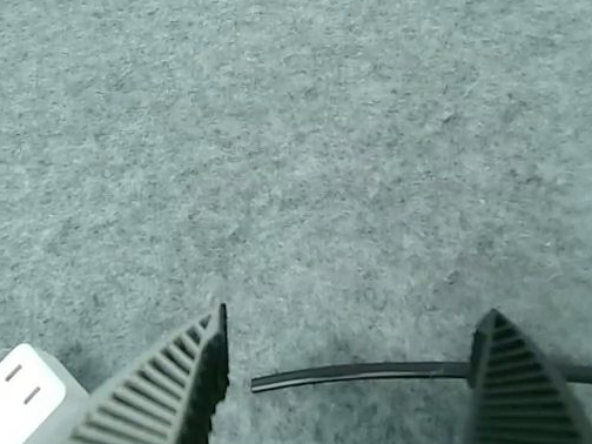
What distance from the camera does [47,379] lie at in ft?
0.58

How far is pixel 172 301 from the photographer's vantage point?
0.21m

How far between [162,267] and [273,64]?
0.13 m

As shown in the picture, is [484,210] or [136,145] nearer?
[484,210]

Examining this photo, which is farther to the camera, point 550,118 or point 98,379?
point 550,118

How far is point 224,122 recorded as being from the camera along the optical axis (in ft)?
0.87

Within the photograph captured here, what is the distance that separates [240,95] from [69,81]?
4.11 inches

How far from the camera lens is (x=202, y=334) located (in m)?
0.11

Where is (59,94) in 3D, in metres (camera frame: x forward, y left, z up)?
(0.296, 0.133, 0.072)

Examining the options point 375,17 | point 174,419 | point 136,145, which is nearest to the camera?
point 174,419

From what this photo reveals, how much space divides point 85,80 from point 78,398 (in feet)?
0.62

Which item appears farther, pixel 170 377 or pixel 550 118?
pixel 550 118

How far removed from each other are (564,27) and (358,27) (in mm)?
105

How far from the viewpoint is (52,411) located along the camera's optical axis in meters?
0.17

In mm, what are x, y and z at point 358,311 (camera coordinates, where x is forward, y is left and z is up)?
(201, -24, -34)

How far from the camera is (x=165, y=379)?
3.73 inches

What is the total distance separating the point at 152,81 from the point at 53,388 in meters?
0.18

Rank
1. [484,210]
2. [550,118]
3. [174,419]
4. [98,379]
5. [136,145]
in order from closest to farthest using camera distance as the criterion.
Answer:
[174,419], [98,379], [484,210], [550,118], [136,145]

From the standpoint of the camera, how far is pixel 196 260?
222 millimetres

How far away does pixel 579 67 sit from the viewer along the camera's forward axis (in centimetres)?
26.1

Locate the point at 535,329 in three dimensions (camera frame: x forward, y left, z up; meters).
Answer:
(0.190, -0.084, -0.038)

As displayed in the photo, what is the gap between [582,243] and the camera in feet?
0.68

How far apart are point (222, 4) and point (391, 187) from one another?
173mm
